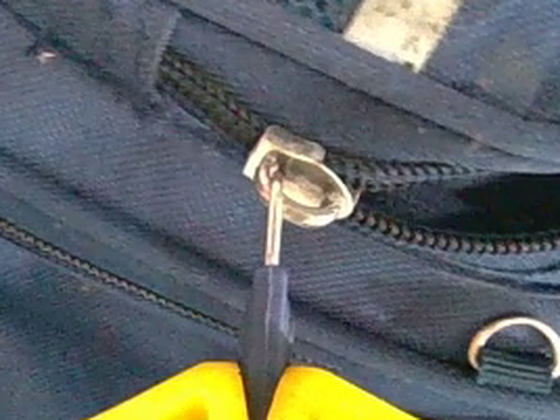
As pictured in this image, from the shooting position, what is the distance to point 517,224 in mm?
113

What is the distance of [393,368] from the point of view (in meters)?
0.123

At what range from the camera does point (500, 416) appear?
130 millimetres

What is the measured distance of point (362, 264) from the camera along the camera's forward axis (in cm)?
11.8

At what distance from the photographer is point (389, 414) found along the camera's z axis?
0.267 feet
